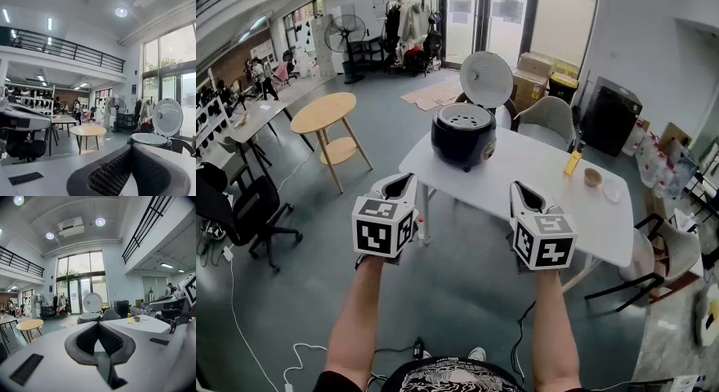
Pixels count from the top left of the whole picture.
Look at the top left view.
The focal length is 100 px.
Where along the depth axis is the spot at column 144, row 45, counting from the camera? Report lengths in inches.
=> Looks like 230.0 in.
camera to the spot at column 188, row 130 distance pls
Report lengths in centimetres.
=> I'd estimate 287.3 cm.
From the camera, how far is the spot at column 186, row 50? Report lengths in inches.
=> The spot at column 186, row 50 sits about 124.7 in away.
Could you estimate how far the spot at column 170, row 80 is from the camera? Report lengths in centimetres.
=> Close to 391.2 cm.
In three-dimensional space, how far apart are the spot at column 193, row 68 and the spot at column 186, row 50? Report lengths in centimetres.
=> About 105.2 cm.
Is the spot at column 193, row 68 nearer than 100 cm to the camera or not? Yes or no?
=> no
